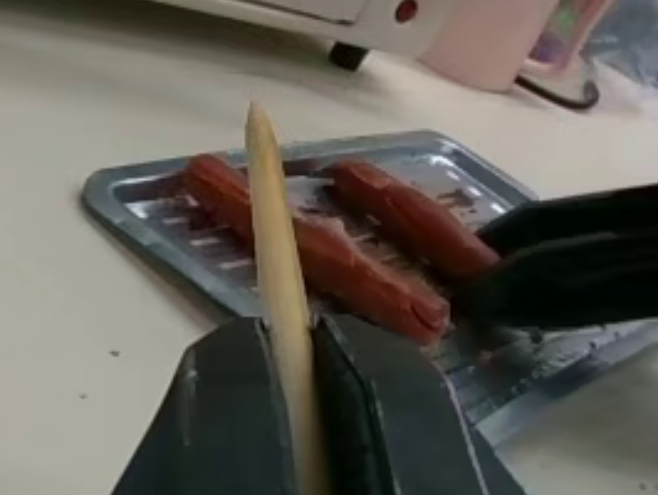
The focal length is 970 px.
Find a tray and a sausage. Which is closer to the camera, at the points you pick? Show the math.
Tray: at (510, 374), depth ≈ 28.9 cm
Sausage: at (424, 226), depth ≈ 32.1 cm
Comparison: 28.9 < 32.1
Closer to the camera: tray
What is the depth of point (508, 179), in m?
0.430
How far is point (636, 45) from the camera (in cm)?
67.8
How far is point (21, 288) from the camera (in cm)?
23.6
